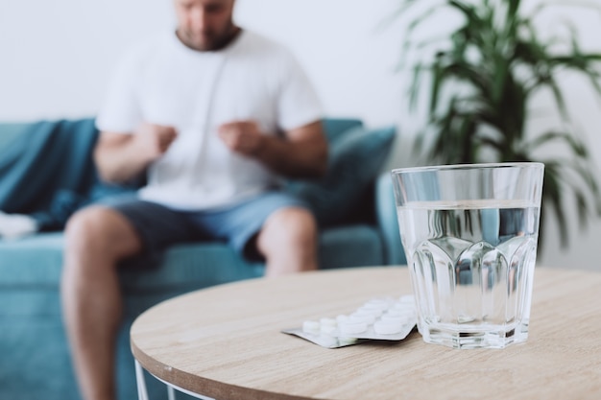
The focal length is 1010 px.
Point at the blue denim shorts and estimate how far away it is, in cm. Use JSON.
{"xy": [201, 222], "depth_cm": 246.8}
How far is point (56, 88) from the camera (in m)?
3.363
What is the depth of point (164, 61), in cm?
255.8
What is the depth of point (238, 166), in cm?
251.6
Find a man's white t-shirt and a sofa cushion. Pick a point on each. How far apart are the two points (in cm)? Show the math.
Man's white t-shirt: pixel (205, 109), depth ≈ 250.8 cm
Sofa cushion: pixel (346, 174), depth ≈ 262.7 cm
Difference across the image ≈ 38.7 cm
Depth difference = 262.7 − 250.8 = 11.9 cm
Distance = √(difference across the image² + depth difference²) = √(38.7² + 11.9²) = 40.5 cm
